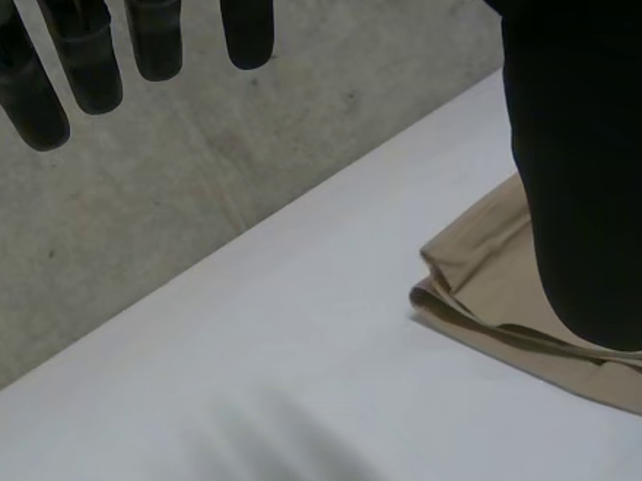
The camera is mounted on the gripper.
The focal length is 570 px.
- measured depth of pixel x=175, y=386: 42.7 centimeters
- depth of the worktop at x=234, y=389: 38.6 centimeters
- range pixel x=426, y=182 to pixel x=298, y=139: 21.0 centimeters
